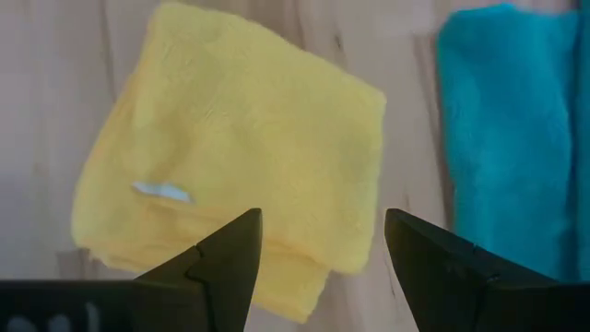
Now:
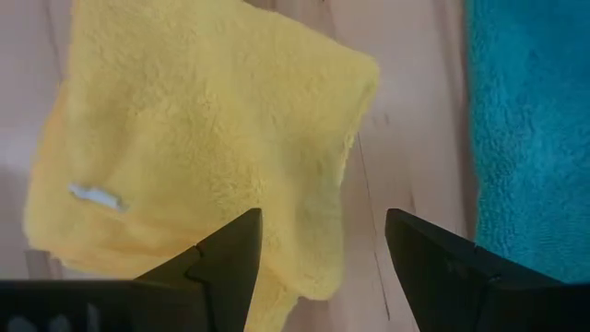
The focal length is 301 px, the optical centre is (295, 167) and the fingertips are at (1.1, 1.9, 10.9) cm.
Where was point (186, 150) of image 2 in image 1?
[239, 155]
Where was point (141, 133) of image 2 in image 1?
[199, 139]
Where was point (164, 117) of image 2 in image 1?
[220, 125]
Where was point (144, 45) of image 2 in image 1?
[205, 71]
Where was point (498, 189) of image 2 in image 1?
[468, 191]
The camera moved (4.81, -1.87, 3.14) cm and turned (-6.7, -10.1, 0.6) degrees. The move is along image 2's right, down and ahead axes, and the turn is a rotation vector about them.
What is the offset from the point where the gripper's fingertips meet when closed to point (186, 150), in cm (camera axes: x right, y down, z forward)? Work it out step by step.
Same point in image 1: (239, 155)
Lens distortion: small
Without the rotation = (239, 155) rotated by (6.7, 10.1, -0.6) degrees = (292, 120)
Parallax in x = 292 - 186 = 106 px
Pixels from centre = 292 - 295 = -3 px
Depth = (focal length · move right - pixels from centre · move ahead) / parallax = (301 · 4.81 - (-3) · 3.14) / 106 = (1447.81 - (-9.42)) / 106 = 1457.23 / 106 = 13.7 cm
Right of the camera = (x - centre x) · depth / focal length = (186 - 295) · 13.7 / 301 = -5.0 cm
Down from the camera = (y - centre y) · depth / focal length = (150 - 167) · 13.7 / 301 = -0.8 cm
Offset = (right, down, depth) - fingertips = (-5.0, -0.8, 13.7) - (1.1, 1.9, 10.9) = (-6.1, -2.7, 2.8) cm
Would the fingertips close on that exact spot? no
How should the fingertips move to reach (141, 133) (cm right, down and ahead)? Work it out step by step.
Same point in image 1: (199, 139)
Lens distortion: small
Without the rotation = (199, 139) rotated by (6.7, 10.1, -0.6) degrees = (253, 105)
Parallax in x = 253 - 141 = 112 px
Pixels from centre = 253 - 295 = -42 px
Depth = (focal length · move right - pixels from centre · move ahead) / parallax = (301 · 4.81 - (-42) · 3.14) / 112 = (1447.81 - (-131.88)) / 112 = 1579.69 / 112 = 14.1 cm
Right of the camera = (x - centre x) · depth / focal length = (141 - 295) · 14.1 / 301 = -7.2 cm
Down from the camera = (y - centre y) · depth / focal length = (133 - 167) · 14.1 / 301 = -1.6 cm
Offset = (right, down, depth) - fingertips = (-7.2, -1.6, 14.1) - (1.1, 1.9, 10.9) = (-8.3, -3.5, 3.2) cm
Would the fingertips close on that exact spot? no
